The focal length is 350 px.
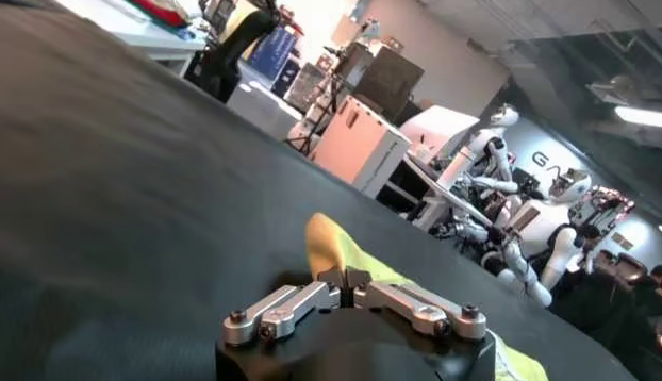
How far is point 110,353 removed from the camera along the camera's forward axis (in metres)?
0.145

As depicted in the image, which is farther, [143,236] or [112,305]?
[143,236]

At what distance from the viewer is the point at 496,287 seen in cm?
62.5

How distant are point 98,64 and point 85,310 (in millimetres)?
337

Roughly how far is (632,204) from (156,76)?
274.3cm

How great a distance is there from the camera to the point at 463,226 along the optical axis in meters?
2.313

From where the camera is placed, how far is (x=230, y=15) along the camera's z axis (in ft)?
23.769

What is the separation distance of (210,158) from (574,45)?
6.883m

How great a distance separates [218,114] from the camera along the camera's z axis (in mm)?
487

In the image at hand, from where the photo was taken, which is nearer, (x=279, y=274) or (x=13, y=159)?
(x=13, y=159)

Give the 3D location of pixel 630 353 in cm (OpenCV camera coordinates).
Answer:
(232.3, 126.5, 269.7)

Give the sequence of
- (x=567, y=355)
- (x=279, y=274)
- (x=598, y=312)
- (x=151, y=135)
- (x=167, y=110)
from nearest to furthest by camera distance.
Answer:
1. (x=279, y=274)
2. (x=151, y=135)
3. (x=167, y=110)
4. (x=567, y=355)
5. (x=598, y=312)

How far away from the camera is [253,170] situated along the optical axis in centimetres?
39.9

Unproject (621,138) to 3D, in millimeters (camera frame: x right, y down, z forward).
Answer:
(5508, -979, 6614)

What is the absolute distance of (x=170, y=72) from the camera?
0.513 meters

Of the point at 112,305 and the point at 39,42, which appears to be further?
the point at 39,42

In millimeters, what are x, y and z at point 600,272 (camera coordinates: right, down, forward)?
(2075, 634, 2671)

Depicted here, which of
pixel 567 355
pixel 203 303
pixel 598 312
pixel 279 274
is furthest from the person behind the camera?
pixel 598 312

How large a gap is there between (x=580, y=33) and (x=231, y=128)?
628.3 cm

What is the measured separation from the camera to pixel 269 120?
444.3 centimetres

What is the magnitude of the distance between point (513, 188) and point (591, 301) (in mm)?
1068

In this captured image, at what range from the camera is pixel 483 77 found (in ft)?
26.012

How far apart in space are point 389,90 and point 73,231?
2.152 m
